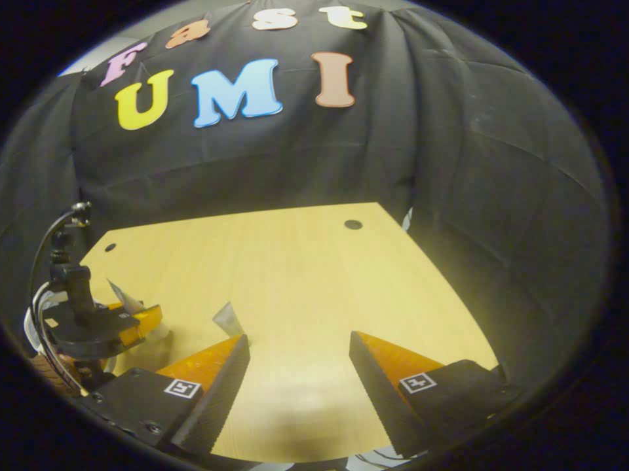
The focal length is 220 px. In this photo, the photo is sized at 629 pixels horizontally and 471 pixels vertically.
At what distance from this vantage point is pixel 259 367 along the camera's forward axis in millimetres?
237

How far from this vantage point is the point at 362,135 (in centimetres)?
79.1

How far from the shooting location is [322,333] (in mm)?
293

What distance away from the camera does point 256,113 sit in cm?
66.9

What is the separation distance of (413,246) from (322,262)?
0.237 meters

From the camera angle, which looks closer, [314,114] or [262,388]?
[262,388]

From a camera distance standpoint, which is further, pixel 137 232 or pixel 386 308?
pixel 137 232

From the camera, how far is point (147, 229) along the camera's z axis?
597 millimetres

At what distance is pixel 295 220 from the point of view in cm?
61.5

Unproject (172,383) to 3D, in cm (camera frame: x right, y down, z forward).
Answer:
(-6.4, 7.8, 5.7)

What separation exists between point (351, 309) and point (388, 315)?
0.066 m

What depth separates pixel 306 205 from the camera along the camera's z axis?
888 mm

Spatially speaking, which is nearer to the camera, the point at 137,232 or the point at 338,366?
the point at 338,366

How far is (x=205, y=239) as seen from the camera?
535 millimetres

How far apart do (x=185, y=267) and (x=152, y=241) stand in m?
0.239

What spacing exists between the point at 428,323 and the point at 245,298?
1.082ft

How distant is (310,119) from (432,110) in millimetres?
592

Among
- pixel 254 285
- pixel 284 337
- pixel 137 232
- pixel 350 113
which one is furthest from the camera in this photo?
pixel 350 113

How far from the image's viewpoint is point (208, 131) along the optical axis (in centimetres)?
66.3

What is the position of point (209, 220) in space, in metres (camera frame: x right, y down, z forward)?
(-0.345, -0.060, 0.634)

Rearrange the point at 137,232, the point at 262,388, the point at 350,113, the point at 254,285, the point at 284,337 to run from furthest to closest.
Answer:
1. the point at 350,113
2. the point at 137,232
3. the point at 254,285
4. the point at 284,337
5. the point at 262,388

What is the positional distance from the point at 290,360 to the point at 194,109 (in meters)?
0.970

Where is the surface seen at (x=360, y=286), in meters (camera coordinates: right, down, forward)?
(0.087, 0.109, 0.380)
